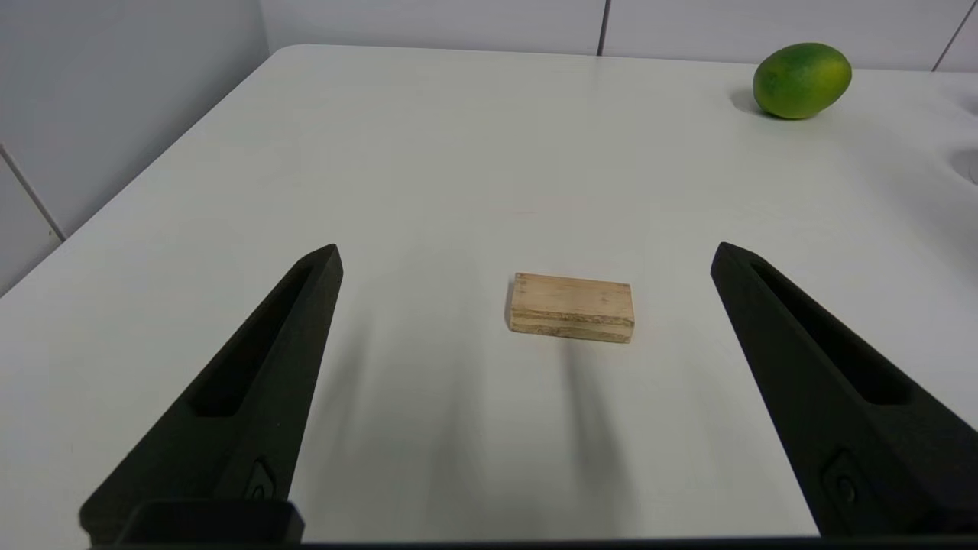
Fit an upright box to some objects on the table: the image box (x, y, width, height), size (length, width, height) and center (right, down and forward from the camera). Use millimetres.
1. wooden block: [510, 273, 124, 70], [59, 28, 16], [41, 19, 248] mm

